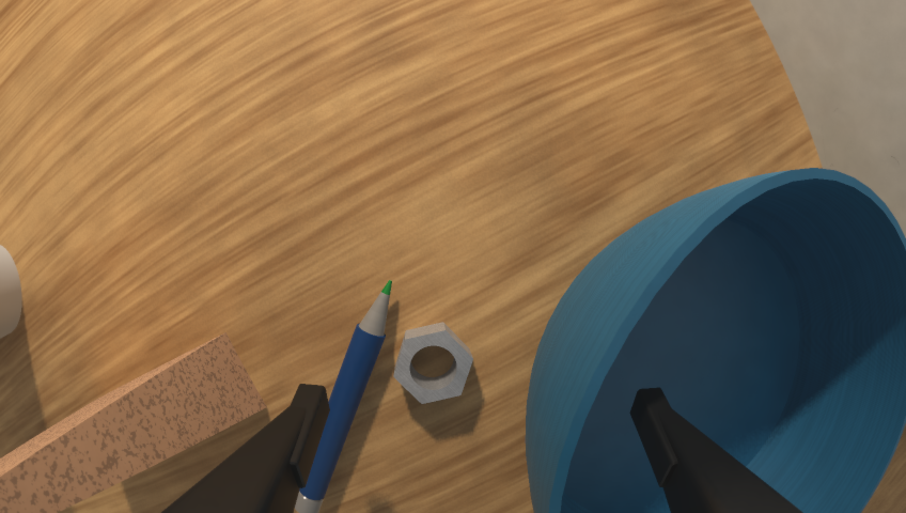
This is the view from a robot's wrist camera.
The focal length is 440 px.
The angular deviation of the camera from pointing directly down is 6°.
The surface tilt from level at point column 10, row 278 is 82°.
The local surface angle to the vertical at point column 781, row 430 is 17°.
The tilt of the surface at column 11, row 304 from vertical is 8°.
